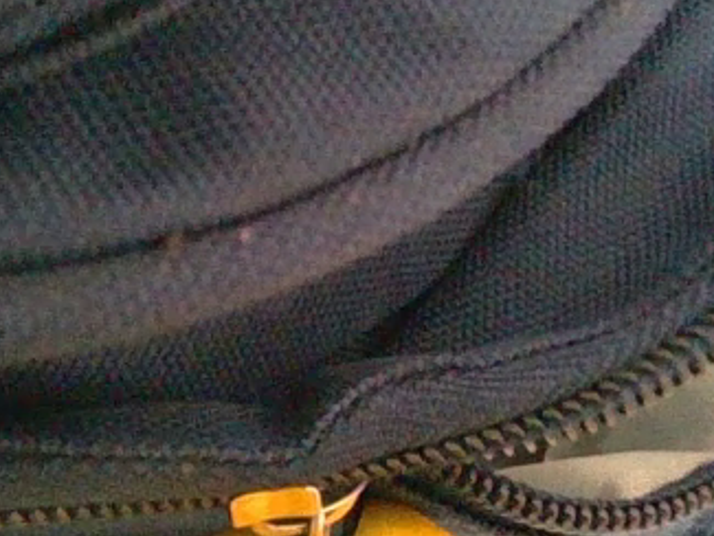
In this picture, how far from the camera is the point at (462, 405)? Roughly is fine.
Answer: Approximately 3 inches
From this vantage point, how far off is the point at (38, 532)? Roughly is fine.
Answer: Approximately 3 inches
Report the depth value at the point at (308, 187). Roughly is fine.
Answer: Approximately 3 inches
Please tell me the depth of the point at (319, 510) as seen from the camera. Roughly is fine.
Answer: Approximately 3 inches
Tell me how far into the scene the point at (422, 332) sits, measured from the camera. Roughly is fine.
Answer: Approximately 3 inches
